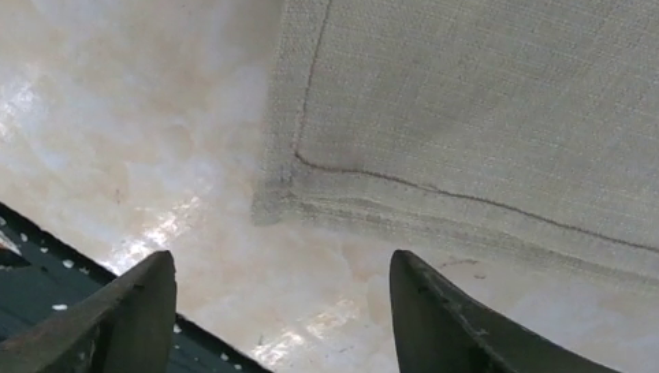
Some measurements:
Input: If I'm looking through this camera, how far away is the surface at <559, 88> (m)? Digits only.
Output: 0.156
Input: depth from camera for the surface at <116, 23>
Give it in m. Digits only.
Output: 0.149
Input: What's the range from the camera to the surface at <45, 196> (m)? Digits only.
Output: 0.185
Input: When you look at this picture and think about how far things are from the camera, which would you say is nearer, the surface at <316, 283> or the surface at <291, 159>?
Output: surface at <291, 159>
Input: distance camera the surface at <34, 194>
Give it in m. Digits only.
Output: 0.185
Input: Work out how far the surface at <291, 159> is from the surface at <34, 194>. Give it in m. Digits only.
Output: 0.085
Input: Give the 3D distance separating the surface at <45, 196> and the surface at <559, 88>. Give it in m. Digits only.
Output: 0.156
